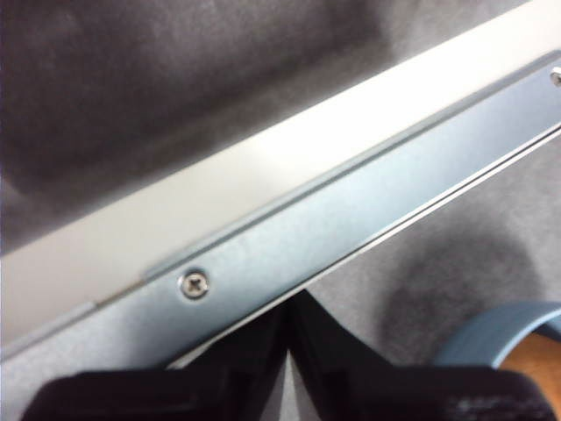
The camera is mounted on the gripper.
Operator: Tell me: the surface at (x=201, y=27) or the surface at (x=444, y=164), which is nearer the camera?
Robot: surface at (x=444, y=164)
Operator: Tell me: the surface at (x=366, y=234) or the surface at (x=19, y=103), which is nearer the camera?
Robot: surface at (x=366, y=234)
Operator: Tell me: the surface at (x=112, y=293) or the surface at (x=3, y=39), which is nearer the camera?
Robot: surface at (x=112, y=293)
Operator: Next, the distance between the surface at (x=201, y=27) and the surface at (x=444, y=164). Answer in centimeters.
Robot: 13.1
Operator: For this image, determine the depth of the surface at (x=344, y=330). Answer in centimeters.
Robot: 9.4
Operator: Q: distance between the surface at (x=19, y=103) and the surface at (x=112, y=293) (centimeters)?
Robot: 11.1
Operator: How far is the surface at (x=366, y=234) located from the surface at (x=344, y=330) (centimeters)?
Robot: 2.4
